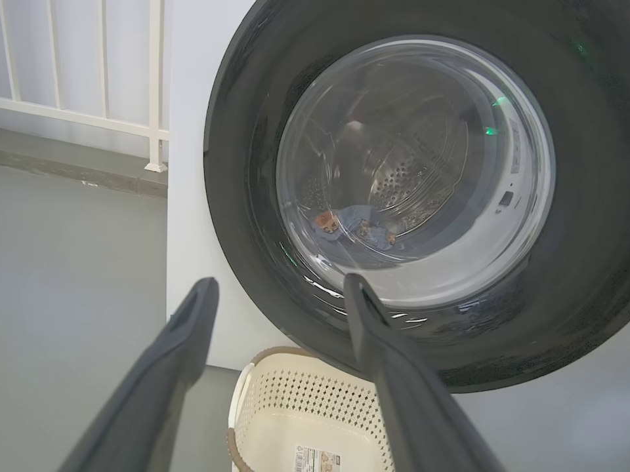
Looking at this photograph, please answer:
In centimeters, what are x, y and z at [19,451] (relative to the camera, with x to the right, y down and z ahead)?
(-42.1, 31.1, 41.1)

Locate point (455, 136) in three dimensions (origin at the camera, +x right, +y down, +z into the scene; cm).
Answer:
(18.3, -13.1, 42.8)

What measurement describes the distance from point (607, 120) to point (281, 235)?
34.7 cm

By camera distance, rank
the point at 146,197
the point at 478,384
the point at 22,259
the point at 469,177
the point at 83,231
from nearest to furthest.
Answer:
1. the point at 478,384
2. the point at 469,177
3. the point at 22,259
4. the point at 83,231
5. the point at 146,197

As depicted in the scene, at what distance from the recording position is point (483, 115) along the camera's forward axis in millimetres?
408

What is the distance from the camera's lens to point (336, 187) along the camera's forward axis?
48.9cm

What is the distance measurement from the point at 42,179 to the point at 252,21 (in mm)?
1236

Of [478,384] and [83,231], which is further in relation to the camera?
[83,231]

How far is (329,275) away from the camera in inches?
18.50

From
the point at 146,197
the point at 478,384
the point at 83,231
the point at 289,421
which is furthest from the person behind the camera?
the point at 146,197

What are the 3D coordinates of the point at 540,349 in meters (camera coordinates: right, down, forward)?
(0.213, 0.107, 0.317)

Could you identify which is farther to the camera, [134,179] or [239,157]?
[134,179]

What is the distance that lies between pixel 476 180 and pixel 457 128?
3.04 inches

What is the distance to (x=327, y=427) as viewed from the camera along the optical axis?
57.0cm

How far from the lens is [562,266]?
11.71 inches

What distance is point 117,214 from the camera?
0.99 m

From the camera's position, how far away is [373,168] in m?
0.47

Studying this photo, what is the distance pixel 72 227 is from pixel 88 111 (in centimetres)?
41.6

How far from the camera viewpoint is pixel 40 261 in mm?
743

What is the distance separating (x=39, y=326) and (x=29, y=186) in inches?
28.86

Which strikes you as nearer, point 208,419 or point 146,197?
point 208,419

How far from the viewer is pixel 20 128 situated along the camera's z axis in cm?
108.8

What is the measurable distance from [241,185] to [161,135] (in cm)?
82.8
